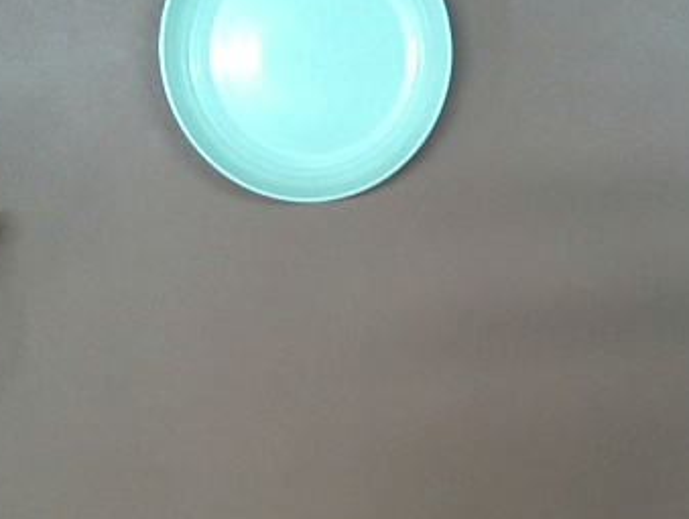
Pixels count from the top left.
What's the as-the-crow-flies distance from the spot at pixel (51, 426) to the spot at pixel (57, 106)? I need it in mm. That's roughly 247 mm.
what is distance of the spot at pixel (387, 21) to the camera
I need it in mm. Looks like 561 mm.
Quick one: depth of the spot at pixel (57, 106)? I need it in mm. Looks like 577 mm.
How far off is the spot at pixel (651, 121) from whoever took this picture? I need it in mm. Around 583 mm.
